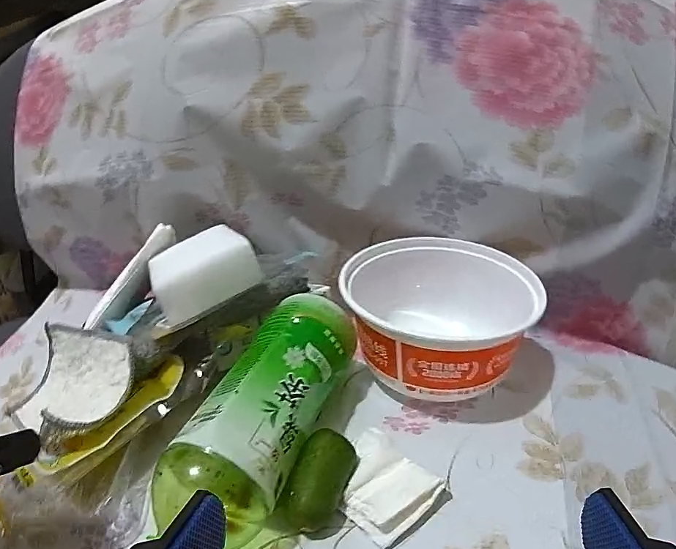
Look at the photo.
camera to the small green cylinder seen at [321, 473] distance pls
[a] 12 cm [b] 23 cm
b
Tell me how far into the scene the folded white paper napkin seen at [398, 495] sits, measured from the camera.
[a] 32 cm [b] 65 cm [c] 46 cm [d] 23 cm
d
Is the camera closer to pixel [610, 42] than to pixel [64, 225]?
[a] Yes [b] No
a
How far into the scene is pixel [621, 418], counting from the camera?
[a] 27 cm [b] 53 cm
a
distance camera pixel [566, 470]
[a] 24 cm [b] 13 cm [c] 7 cm [d] 4 cm
a
